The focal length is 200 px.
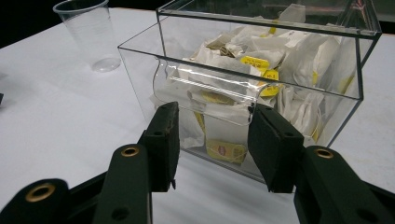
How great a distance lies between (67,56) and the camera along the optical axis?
366 millimetres

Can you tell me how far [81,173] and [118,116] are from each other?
0.076 meters

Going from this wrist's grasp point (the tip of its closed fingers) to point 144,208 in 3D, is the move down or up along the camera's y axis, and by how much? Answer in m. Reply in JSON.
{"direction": "down", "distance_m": 0.016}

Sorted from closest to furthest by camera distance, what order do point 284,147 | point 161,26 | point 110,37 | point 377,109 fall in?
point 284,147 < point 161,26 < point 377,109 < point 110,37

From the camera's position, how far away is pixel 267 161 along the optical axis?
0.081 m

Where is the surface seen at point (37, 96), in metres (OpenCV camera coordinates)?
(-0.225, -0.022, 0.284)

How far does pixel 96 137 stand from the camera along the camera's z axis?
0.724 ft

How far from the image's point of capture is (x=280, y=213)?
0.152 meters

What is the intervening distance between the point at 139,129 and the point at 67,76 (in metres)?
0.182

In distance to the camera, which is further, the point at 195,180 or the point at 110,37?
the point at 110,37

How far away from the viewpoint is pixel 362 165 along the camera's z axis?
0.574 feet

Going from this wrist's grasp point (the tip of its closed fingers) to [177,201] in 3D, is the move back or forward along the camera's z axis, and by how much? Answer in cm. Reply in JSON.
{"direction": "forward", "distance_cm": 5.2}

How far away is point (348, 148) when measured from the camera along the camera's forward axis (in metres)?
0.188

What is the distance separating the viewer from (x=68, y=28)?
0.885ft

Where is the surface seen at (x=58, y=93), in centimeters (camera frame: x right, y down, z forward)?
(-19.6, -2.6, 28.5)

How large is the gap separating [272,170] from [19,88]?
0.376 meters

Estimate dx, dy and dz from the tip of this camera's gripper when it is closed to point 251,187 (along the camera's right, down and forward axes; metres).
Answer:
(0.037, 0.057, 0.056)

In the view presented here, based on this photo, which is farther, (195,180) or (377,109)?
(377,109)

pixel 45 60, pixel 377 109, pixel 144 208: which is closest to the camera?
pixel 144 208

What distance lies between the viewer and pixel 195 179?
17.8 cm

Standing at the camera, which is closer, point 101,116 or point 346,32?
point 346,32

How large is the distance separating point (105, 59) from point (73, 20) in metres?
0.065

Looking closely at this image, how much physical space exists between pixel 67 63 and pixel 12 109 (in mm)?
115

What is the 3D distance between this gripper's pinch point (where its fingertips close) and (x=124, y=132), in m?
0.143

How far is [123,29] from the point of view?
1.441ft

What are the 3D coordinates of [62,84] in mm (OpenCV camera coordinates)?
(-201, -41, 301)

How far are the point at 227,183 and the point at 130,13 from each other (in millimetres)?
504
